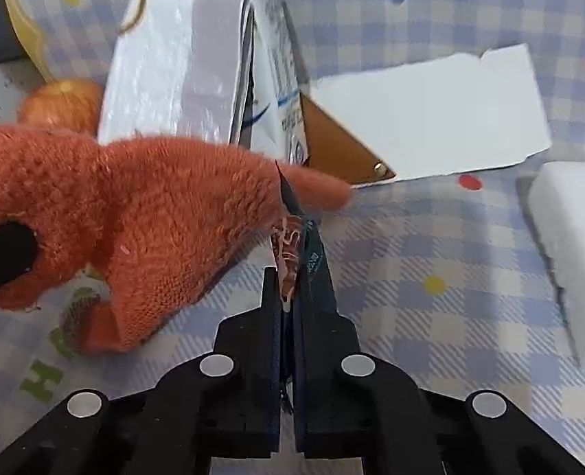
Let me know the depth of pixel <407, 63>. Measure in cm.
25.2 centimetres.
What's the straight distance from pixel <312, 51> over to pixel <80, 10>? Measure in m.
0.171 metres.
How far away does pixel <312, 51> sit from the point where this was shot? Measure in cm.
25.1 centimetres.
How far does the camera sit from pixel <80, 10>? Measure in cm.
24.3 centimetres.
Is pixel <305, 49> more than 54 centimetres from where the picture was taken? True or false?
False.
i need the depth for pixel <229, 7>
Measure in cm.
17.2 centimetres.
